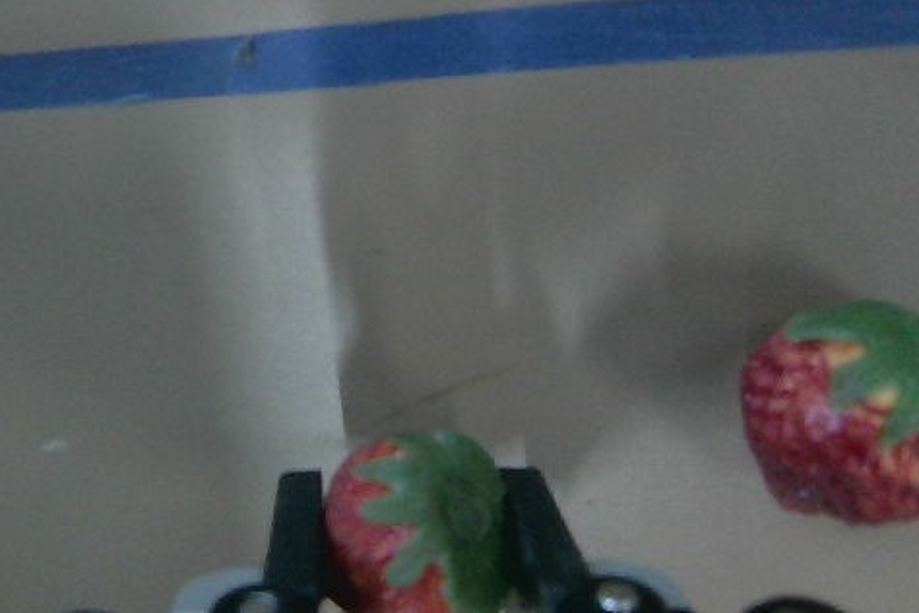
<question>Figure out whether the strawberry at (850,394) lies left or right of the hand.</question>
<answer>To bring the tool in line with the strawberry at (850,394), nudge it right.</answer>
